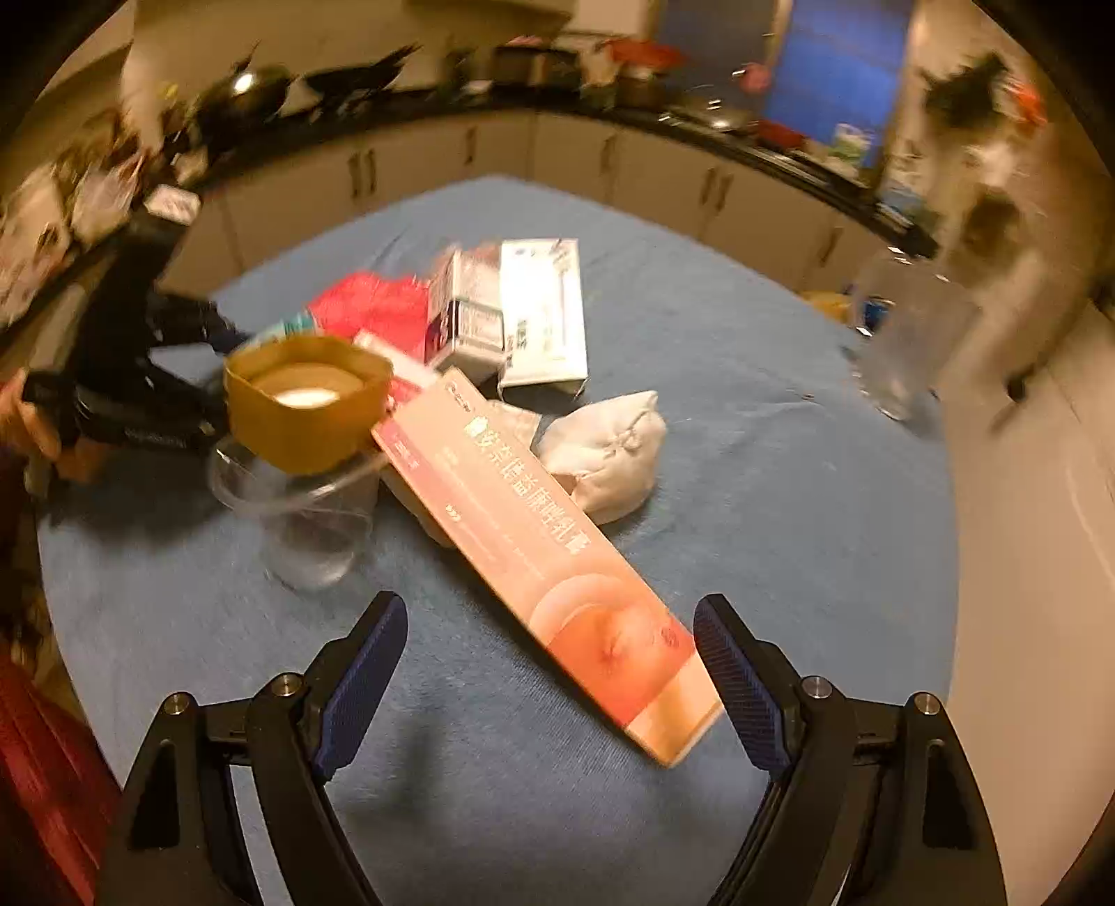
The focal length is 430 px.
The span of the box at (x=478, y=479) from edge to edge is 4.7 centimetres.
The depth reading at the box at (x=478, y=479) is 16.9 centimetres.
